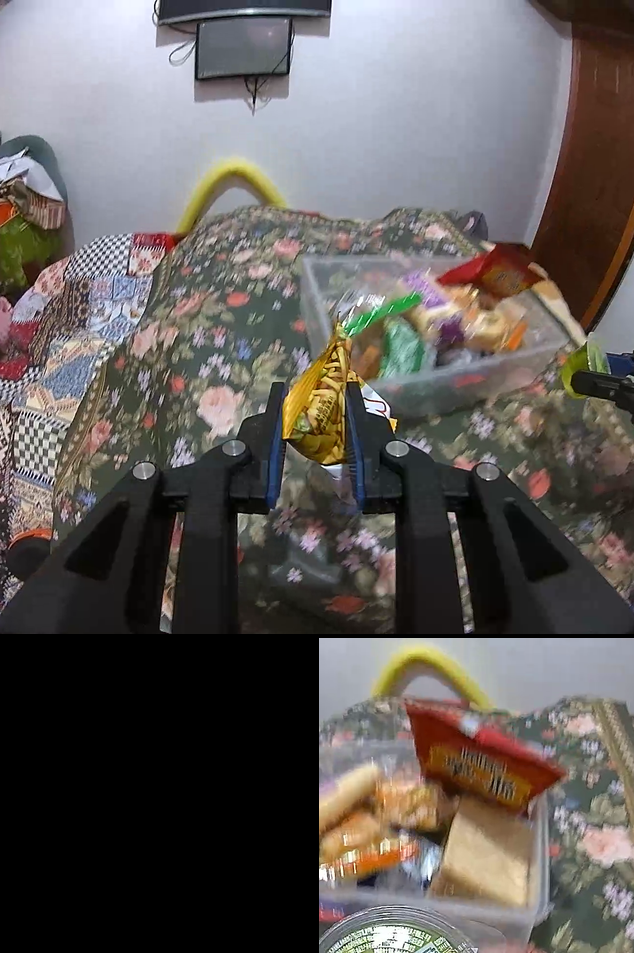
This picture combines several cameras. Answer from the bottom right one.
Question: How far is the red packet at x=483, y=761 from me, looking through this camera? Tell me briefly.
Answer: About 198 millimetres from the camera.

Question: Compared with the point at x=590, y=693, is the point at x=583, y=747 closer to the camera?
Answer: yep

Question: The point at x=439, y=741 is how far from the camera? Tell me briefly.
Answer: Close to 199 millimetres.

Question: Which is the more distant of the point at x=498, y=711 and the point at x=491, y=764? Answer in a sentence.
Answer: The point at x=498, y=711 is deeper.

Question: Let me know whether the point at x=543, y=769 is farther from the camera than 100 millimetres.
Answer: yep

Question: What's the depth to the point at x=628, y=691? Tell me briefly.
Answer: Around 1342 millimetres.

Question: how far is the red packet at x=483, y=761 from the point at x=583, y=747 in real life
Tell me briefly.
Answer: Somewhere around 302 millimetres.

